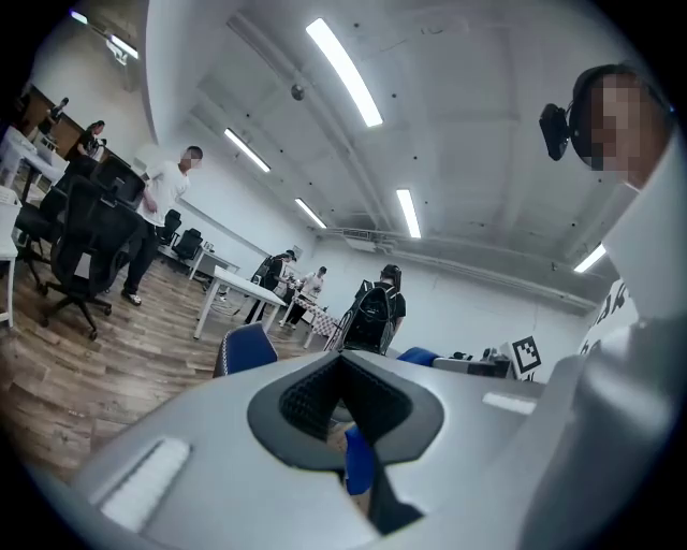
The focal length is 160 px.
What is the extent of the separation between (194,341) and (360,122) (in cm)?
366.3

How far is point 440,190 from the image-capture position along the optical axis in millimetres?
2611

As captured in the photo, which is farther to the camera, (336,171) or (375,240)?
(375,240)

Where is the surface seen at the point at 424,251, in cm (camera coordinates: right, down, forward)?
(226.1, -54.0, 400.6)

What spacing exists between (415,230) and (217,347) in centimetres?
339.5

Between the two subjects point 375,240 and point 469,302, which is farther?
point 375,240

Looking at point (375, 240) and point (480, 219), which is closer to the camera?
point (480, 219)

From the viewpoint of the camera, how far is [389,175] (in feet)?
9.255

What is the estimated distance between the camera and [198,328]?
1.349 m

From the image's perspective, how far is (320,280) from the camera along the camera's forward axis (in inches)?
157.83

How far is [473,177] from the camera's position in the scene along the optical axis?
2.029 m

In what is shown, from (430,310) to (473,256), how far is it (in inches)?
69.92

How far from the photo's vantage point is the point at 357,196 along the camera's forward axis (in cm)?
358.0

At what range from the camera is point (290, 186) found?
4.111m

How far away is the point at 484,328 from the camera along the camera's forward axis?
274.3 cm

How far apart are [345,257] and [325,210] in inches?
63.49

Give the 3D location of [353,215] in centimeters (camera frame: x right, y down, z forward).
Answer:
(39.8, -159.2, 438.6)

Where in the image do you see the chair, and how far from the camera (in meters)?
(246, 349), 0.501 meters
